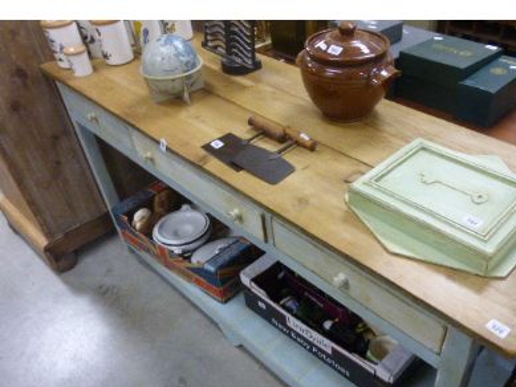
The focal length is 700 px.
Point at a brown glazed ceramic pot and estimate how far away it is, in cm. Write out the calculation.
Location: (346, 70)
Edge pixels: (344, 121), (349, 21)
Apparent size = sqrt((349 - 344)^2 + (121 - 21)^2) = 100 px
Physical size: about 19.3 cm
Depth = focal length * physical size / apparent size = 700 * 19.3 / 100 = 135.1 cm
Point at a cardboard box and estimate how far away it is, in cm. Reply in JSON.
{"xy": [322, 346], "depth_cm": 158.2}
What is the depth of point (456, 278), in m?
1.114
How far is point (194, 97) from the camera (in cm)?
156.6
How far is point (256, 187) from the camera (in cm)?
129.6
